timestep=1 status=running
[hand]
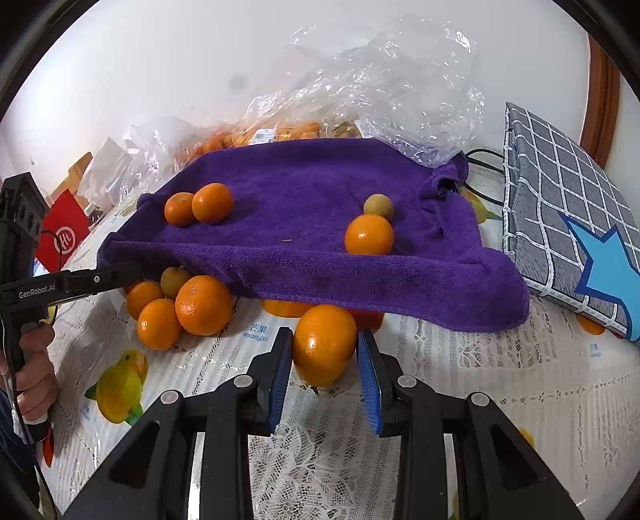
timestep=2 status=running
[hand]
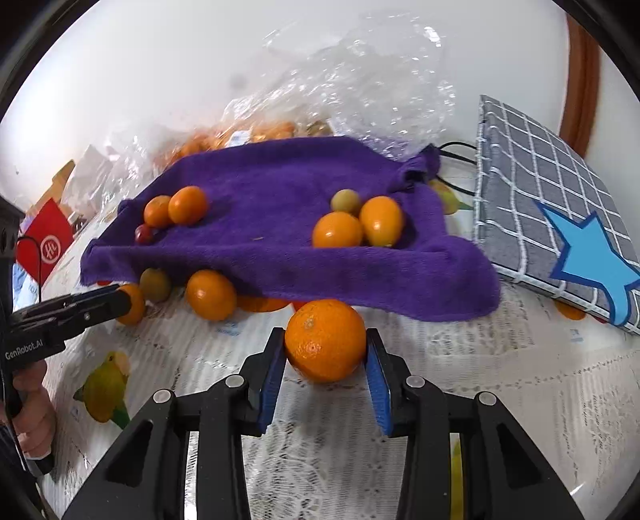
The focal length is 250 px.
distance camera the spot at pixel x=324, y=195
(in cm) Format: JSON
{"estimate_cm": 22.5}
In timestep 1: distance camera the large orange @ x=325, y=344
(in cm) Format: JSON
{"estimate_cm": 10.6}
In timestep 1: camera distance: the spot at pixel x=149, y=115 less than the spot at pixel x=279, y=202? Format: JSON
{"estimate": false}
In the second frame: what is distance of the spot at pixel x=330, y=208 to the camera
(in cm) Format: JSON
{"estimate_cm": 20.7}
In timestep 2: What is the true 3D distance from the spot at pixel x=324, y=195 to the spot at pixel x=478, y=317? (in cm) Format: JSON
{"estimate_cm": 16.8}
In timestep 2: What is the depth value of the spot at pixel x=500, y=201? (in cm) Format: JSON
{"estimate_cm": 18.2}
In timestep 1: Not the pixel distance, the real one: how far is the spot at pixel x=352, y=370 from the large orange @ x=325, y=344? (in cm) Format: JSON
{"estimate_cm": 2.9}
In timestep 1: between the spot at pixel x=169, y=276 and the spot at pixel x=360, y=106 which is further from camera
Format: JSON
{"estimate": "spot at pixel x=360, y=106"}
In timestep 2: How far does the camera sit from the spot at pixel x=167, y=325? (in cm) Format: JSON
{"estimate_cm": 15.1}
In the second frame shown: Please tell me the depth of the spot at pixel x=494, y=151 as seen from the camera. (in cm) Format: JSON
{"estimate_cm": 19.3}
